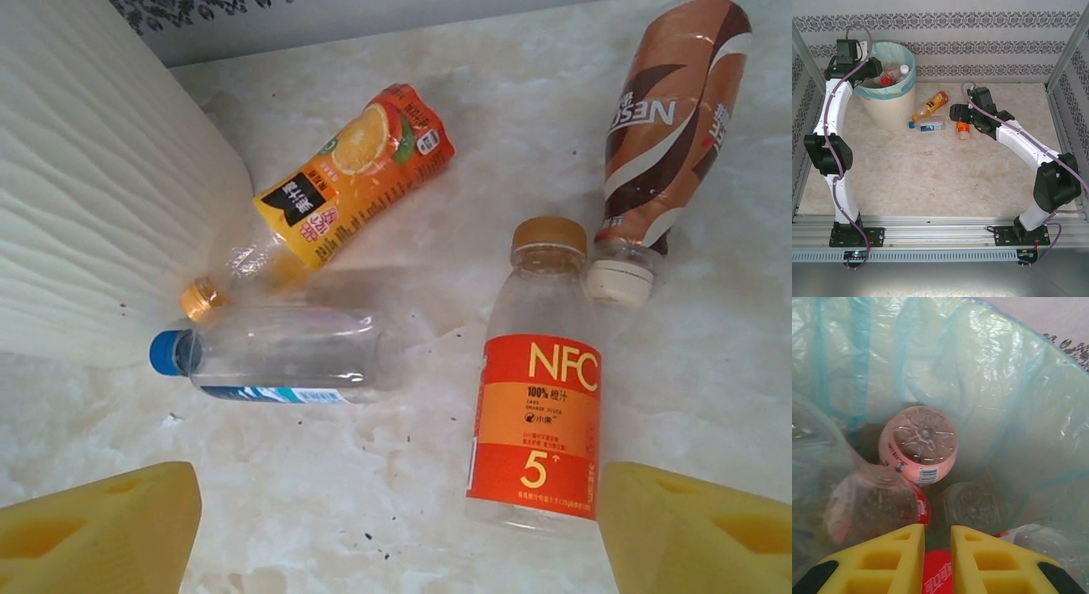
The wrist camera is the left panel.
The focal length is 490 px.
Question: The gripper must shift which way to line up with the brown bottle at pixel 669,124, left or right?
Answer: right

Question: Along the gripper's pointing direction, would the brown bottle at pixel 669,124 lie beyond a 400 mm advance? Yes or no?
Answer: no

